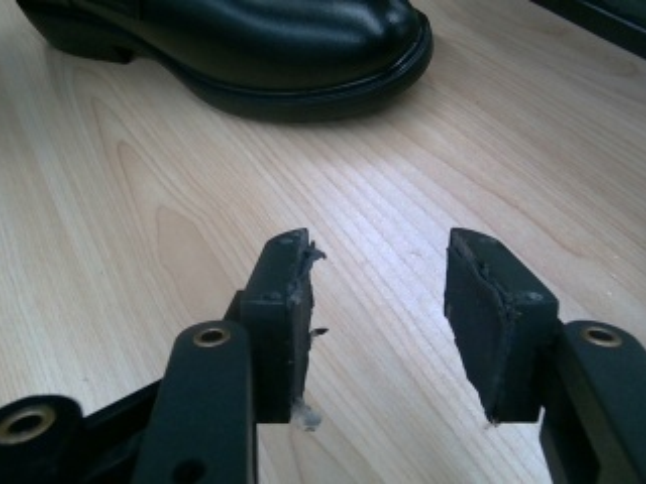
Q: How far do you reckon the surface at (192, 226) is from the surface at (95, 317), in cm?
A: 6.0 cm
Q: What's the distance from my viewpoint to the surface at (95, 317), in cm?
A: 20.5 cm
Q: For this image, determine the depth of the surface at (590, 240). Report lengths in cm.
A: 17.0 cm
Q: i need the depth for the surface at (192, 226)
Report lengths in cm.
A: 21.7 cm
